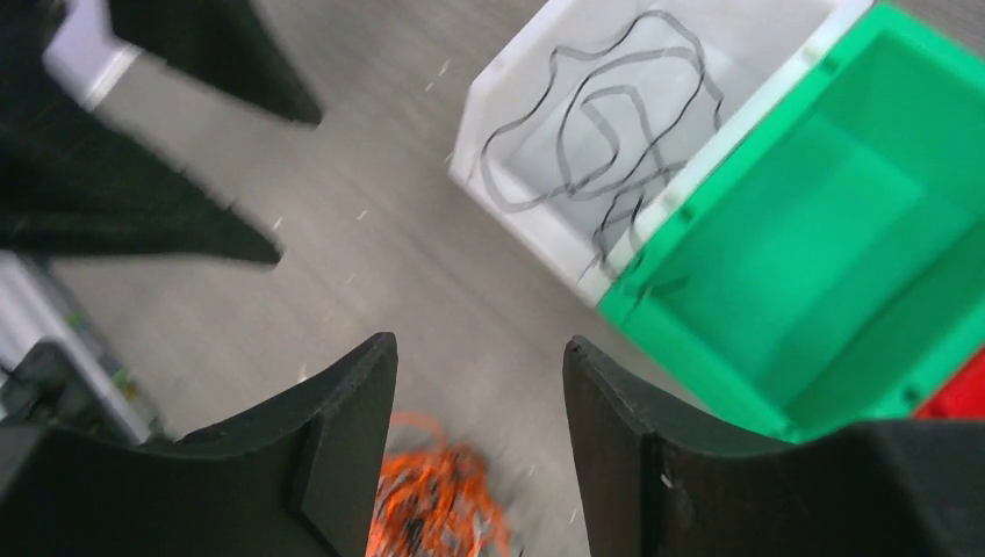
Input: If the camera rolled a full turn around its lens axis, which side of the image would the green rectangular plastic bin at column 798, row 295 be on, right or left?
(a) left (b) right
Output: b
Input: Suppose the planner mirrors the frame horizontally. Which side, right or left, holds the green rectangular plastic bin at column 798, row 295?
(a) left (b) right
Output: a
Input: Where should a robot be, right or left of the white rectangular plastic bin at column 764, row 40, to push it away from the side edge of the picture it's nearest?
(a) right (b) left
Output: a
